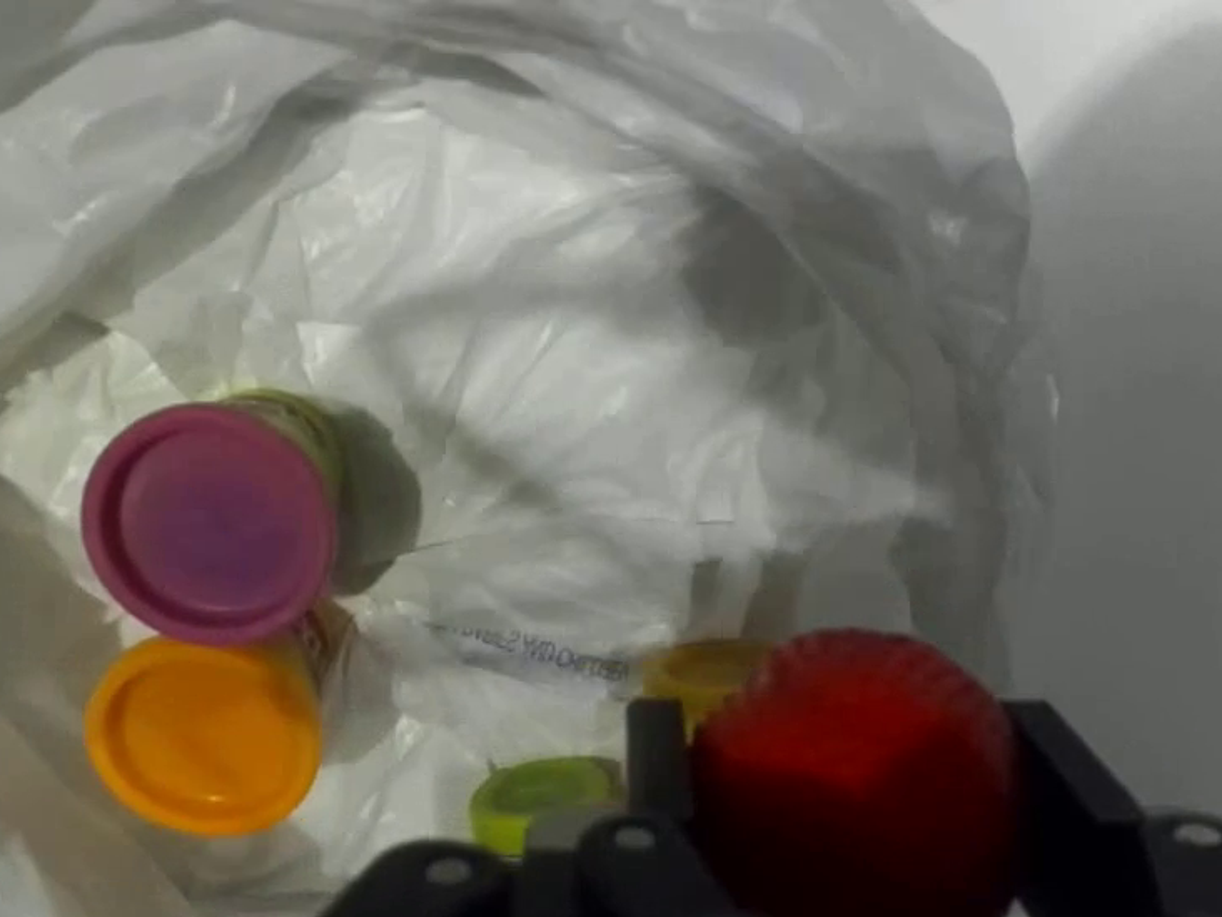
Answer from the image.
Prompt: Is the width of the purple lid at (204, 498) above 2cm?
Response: Yes.

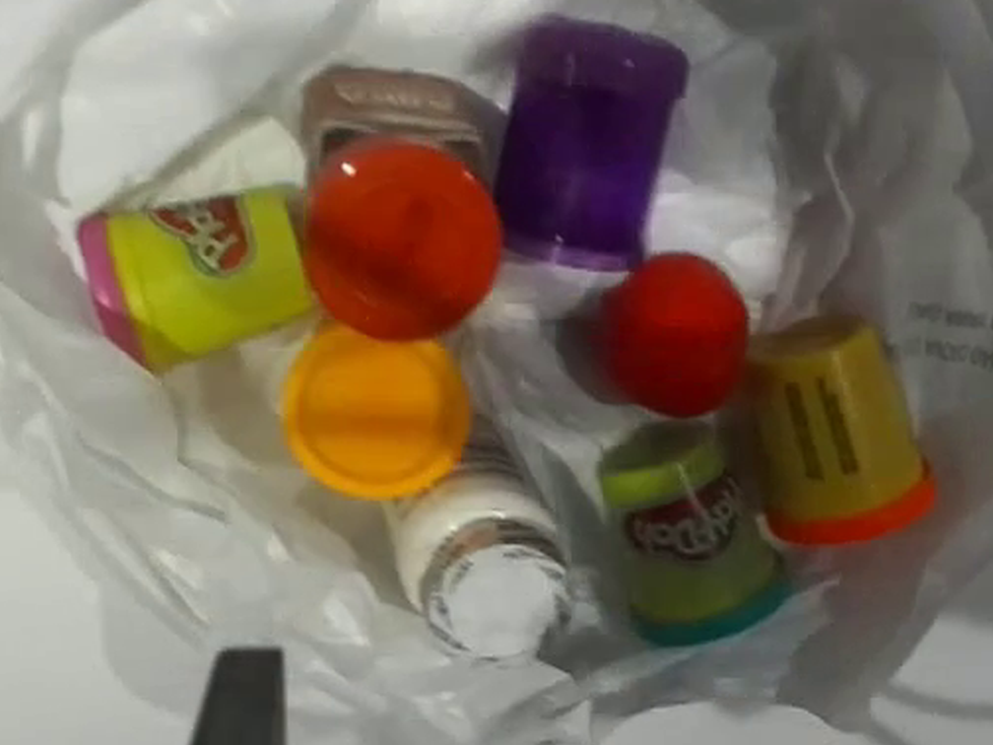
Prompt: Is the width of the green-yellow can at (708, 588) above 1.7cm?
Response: Yes.

